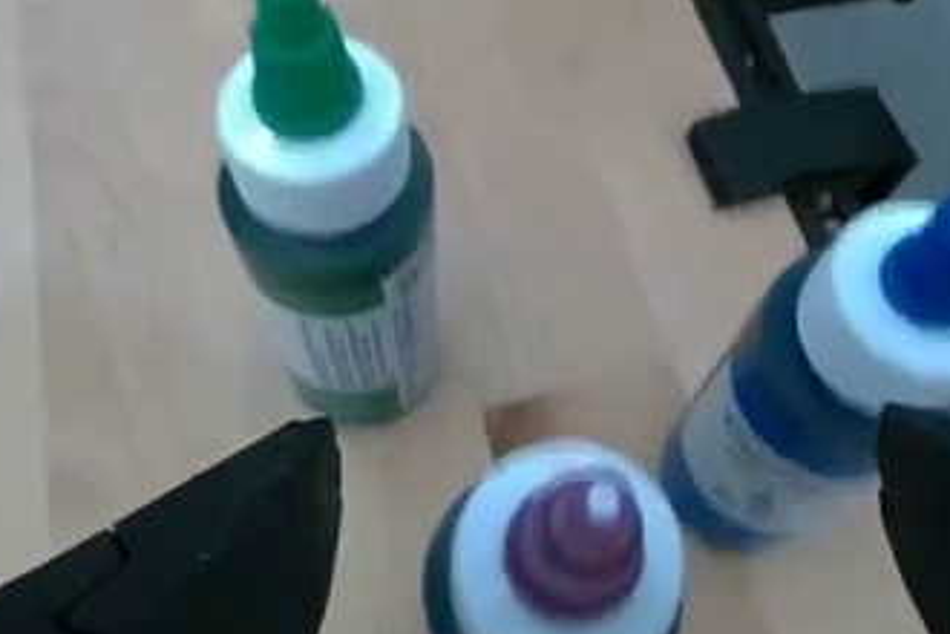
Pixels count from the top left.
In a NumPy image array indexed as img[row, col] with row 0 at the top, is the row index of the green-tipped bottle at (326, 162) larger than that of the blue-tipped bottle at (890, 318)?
no
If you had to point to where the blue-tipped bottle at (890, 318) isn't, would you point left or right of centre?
left
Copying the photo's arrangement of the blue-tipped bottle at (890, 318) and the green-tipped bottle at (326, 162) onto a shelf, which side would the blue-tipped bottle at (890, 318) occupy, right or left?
right
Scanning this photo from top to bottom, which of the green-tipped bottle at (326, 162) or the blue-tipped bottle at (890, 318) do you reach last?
the blue-tipped bottle
